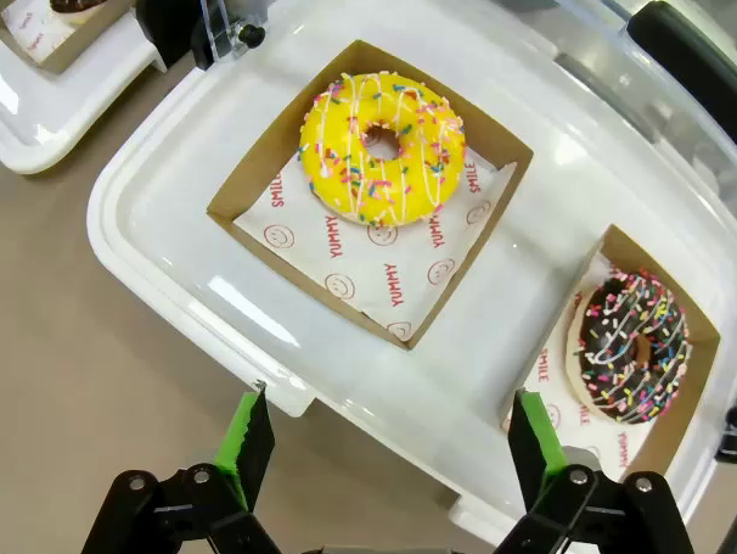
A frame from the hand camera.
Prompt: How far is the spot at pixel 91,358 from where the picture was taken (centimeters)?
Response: About 23.2 cm.

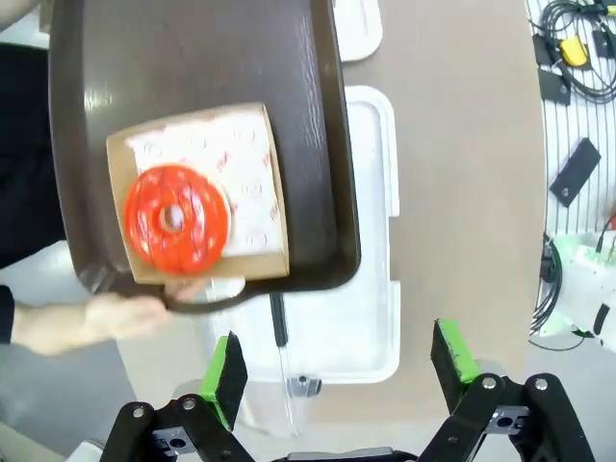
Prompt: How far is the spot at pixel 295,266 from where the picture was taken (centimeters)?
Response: About 30.0 cm.

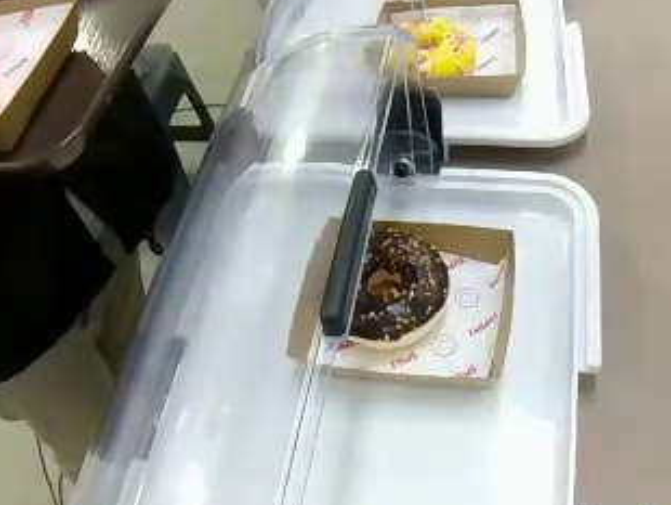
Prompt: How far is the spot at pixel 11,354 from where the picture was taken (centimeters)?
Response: About 75.9 cm.

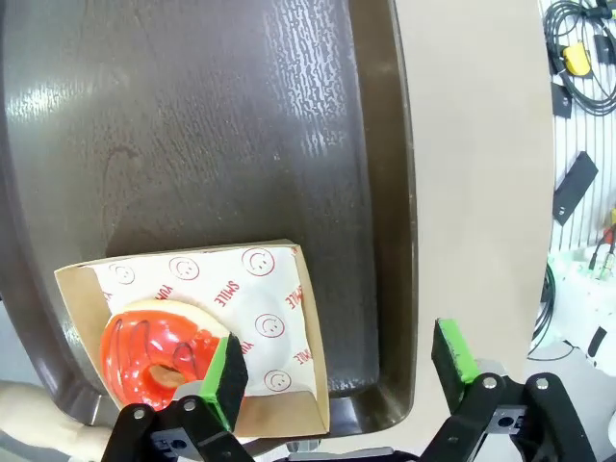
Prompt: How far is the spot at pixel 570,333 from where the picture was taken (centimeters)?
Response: About 54.5 cm.

